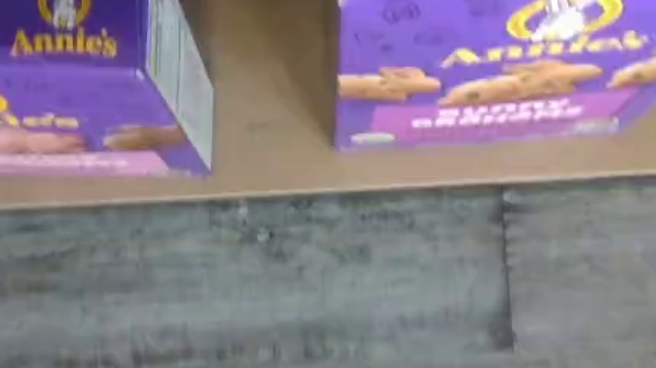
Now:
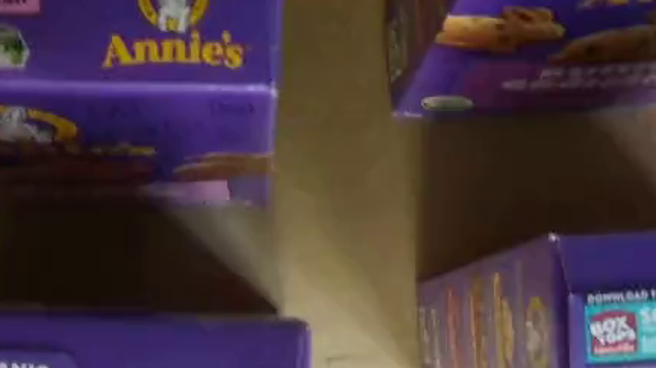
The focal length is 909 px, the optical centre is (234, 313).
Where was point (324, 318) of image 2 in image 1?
[247, 92]
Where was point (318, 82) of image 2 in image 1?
out of view
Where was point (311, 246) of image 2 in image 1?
[236, 29]
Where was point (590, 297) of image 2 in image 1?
out of view
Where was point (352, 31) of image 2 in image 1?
out of view
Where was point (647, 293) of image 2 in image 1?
out of view
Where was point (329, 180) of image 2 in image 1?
out of view
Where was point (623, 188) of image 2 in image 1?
out of view
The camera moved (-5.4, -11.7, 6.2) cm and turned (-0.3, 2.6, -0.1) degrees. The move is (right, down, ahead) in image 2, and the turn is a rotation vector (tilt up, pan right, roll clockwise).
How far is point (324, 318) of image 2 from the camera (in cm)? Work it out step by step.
In image 1: (247, 92)
Lens distortion: small
Corrected for the turn = (247, 92) rotated by (0.3, -2.6, 0.1) degrees = (206, 87)
Parallax in y = 87 - 318 = -231 px
Pixels from centre = 87 - 313 = -226 px
Depth = (focal length * move down - pixels from centre * move ahead) / parallax = (909 * (-11.7) - (-226) * 6.2) / (-231) = (-10635.3 - (-1401.2)) / (-231) = -9234.1 / (-231) = 40.0 cm
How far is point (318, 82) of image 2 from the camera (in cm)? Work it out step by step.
In image 1: out of view, so can't triangulate
Depth: about 40.5 cm
